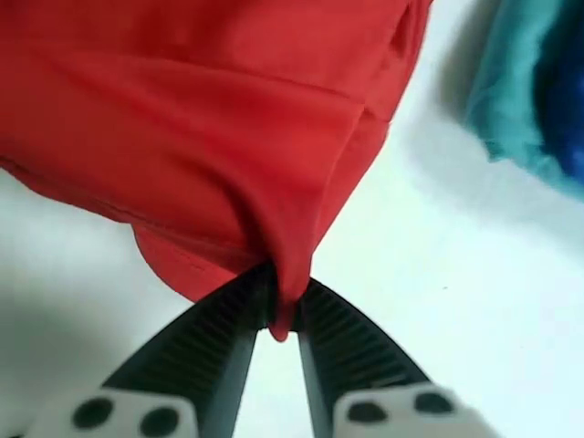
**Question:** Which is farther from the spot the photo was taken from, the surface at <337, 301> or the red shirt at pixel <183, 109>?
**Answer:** the red shirt at pixel <183, 109>

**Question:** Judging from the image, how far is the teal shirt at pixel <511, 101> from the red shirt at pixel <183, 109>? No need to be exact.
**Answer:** roughly 114 millimetres

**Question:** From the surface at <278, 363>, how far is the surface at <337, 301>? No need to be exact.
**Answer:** roughly 81 millimetres

